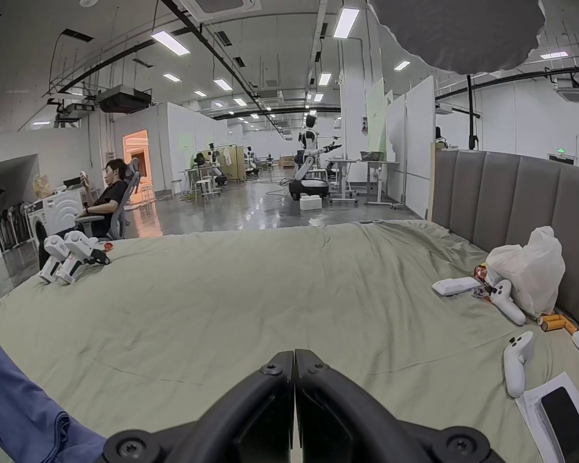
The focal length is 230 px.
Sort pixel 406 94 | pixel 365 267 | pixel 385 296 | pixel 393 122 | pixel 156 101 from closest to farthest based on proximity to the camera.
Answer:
pixel 385 296 < pixel 365 267 < pixel 406 94 < pixel 393 122 < pixel 156 101

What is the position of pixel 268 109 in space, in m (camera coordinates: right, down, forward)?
(-0.657, -3.773, 6.579)

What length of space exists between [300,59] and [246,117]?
8.091 ft

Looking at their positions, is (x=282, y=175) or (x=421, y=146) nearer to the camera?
(x=421, y=146)

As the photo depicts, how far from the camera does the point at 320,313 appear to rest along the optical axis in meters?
0.438

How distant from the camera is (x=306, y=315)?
0.435 meters

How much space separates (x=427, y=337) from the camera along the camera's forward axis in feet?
1.097

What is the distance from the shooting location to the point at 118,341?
35.1cm

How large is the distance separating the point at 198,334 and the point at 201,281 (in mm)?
218

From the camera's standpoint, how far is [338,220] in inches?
111.65

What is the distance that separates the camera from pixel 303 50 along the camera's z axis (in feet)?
17.762

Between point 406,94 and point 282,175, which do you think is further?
point 282,175

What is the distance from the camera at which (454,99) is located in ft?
18.818

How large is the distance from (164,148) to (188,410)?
23.254 feet

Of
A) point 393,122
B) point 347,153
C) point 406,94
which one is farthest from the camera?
point 347,153

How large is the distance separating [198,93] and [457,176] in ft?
25.691

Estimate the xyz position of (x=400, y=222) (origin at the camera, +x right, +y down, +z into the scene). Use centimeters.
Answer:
(49.0, -4.6, 95.0)

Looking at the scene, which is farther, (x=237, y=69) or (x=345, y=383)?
(x=237, y=69)

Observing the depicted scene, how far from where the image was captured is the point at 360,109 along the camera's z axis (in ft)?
16.549

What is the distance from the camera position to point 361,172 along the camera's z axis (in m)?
4.899

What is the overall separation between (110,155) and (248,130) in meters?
4.462

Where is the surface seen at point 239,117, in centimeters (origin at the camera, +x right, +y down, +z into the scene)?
(-155.8, -356.5, 665.3)

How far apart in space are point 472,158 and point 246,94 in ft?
24.793
